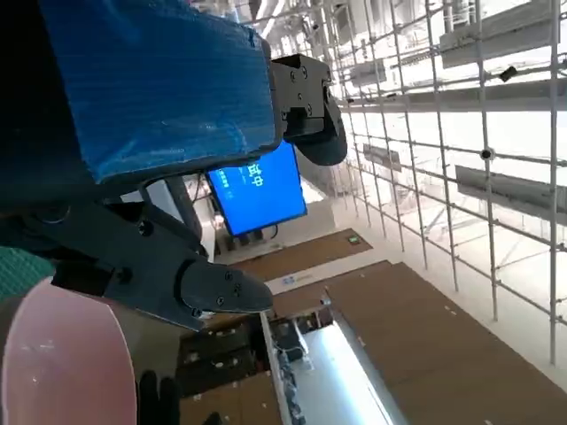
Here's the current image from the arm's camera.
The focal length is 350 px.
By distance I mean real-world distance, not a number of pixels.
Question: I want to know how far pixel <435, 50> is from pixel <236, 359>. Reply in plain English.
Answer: Best guess: 3.09 metres.

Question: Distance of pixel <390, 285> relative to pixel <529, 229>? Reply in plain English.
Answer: Close to 1.16 metres.

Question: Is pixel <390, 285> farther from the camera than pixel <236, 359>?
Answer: yes

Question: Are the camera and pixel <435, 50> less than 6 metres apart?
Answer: yes

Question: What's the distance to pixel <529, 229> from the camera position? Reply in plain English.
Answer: It's 2.64 metres away.

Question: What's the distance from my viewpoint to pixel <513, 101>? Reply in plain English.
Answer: Roughly 2.44 metres.

